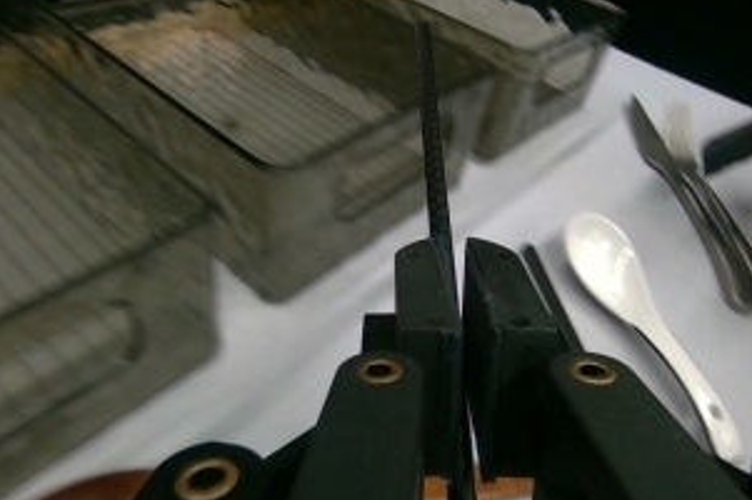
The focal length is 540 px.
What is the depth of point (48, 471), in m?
0.179
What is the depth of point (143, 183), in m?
0.201
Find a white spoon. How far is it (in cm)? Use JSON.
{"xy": [600, 256], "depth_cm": 28.7}
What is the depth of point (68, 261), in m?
0.239
